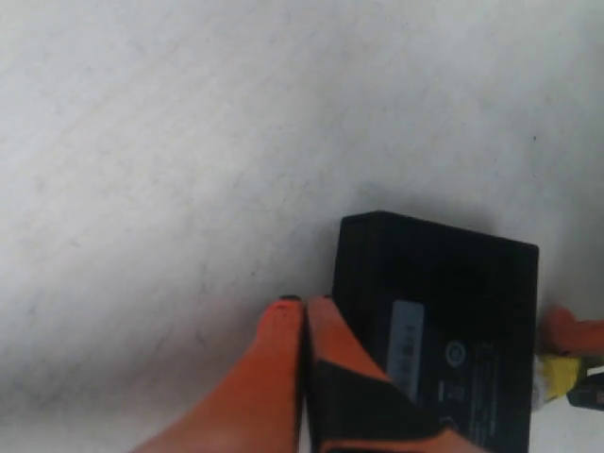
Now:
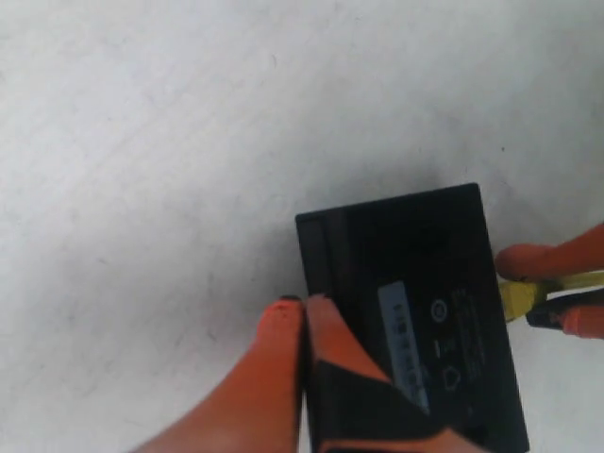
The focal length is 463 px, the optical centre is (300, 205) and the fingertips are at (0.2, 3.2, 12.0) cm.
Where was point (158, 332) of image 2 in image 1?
[136, 332]
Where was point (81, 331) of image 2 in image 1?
[43, 327]
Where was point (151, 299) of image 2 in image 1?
[131, 292]
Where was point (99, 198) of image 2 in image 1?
[73, 165]
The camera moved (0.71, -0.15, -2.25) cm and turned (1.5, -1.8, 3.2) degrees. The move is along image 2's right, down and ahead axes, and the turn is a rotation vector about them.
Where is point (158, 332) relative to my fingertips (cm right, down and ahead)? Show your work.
Same point in image 1: (136, 332)
Lens distortion: small
With the camera's turn undone = (136, 332) rotated by (-1.5, 1.8, -3.2) degrees = (159, 352)
Shift in y = 352 - 332 = 20 px
Pixels from centre = 352 - 205 = 147 px
Depth = (focal length * move down - pixels from centre * move ahead) / shift = (463 * (-0.15) - 147 * (-2.25)) / 20 = (-69.45 - (-330.75)) / 20 = 261.3 / 20 = 13.1 cm
Right of the camera = (x - centre x) * depth / focal length = (158 - 300) * 13.1 / 463 = -4.0 cm
Down from the camera = (y - centre y) * depth / focal length = (332 - 205) * 13.1 / 463 = 3.6 cm
From the fingertips = (right, down, depth) - fingertips = (-4.0, 3.6, 13.1) - (0.2, 3.2, 12.0) = (-4.2, 0.4, 1.1) cm
Between the fingers? maybe
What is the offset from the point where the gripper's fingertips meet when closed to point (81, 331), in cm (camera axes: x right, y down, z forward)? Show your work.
Same point in image 1: (43, 327)
Lens distortion: small
With the camera's turn undone = (43, 327) rotated by (-1.5, 1.8, -3.2) degrees = (67, 352)
Shift in y = 352 - 331 = 21 px
Pixels from centre = 352 - 205 = 147 px
Depth = (focal length * move down - pixels from centre * move ahead) / shift = (463 * (-0.15) - 147 * (-2.25)) / 21 = (-69.45 - (-330.75)) / 21 = 261.3 / 21 = 12.4 cm
Right of the camera ~ -5.8 cm
Down from the camera ~ 3.3 cm
From the fingertips = (right, down, depth) - fingertips = (-5.8, 3.3, 12.4) - (0.2, 3.2, 12.0) = (-6.0, 0.1, 0.4) cm
Between the fingers? no
